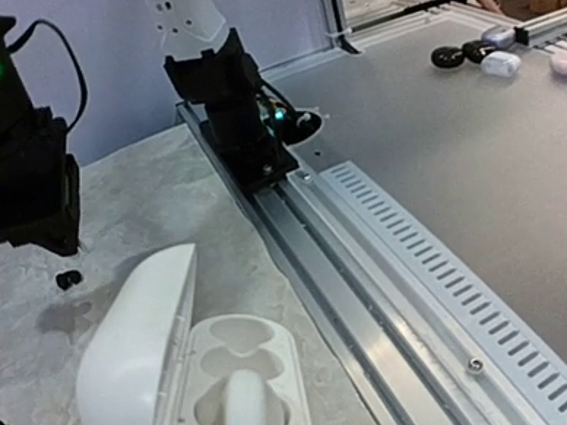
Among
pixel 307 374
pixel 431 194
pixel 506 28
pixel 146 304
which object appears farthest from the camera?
pixel 506 28

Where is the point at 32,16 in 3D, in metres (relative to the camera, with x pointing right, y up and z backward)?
(-0.354, 0.281, -0.609)

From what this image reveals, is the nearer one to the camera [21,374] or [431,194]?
[21,374]

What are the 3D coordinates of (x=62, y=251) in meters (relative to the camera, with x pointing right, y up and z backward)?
(-0.179, -0.033, -0.376)

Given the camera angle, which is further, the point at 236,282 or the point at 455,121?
the point at 455,121

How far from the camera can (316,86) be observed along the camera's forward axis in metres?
0.702

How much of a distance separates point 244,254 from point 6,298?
0.898 ft

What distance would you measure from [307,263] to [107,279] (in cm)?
20.2

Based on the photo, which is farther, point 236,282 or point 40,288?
point 40,288

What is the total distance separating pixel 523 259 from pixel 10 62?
395 mm

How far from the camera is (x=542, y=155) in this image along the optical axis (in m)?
0.465

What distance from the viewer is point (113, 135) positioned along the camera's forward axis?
74.7cm

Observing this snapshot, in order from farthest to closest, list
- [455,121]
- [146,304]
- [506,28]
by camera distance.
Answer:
[506,28] → [455,121] → [146,304]

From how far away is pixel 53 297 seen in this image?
46.7cm

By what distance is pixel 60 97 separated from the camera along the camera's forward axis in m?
0.685

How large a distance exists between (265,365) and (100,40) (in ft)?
2.276

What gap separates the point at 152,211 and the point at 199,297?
6.41 inches

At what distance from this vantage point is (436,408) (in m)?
0.295

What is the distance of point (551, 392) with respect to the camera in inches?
10.98

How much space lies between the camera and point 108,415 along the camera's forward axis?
2.51 inches

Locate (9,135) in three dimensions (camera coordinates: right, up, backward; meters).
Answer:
(-0.166, 0.047, -0.268)

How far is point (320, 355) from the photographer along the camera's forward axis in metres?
0.350

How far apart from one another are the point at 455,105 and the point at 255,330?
550mm
